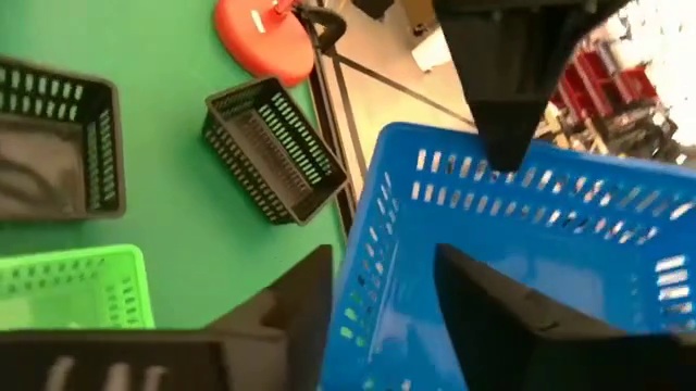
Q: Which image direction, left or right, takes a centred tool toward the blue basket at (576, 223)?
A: right
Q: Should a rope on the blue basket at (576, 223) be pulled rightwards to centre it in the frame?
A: no
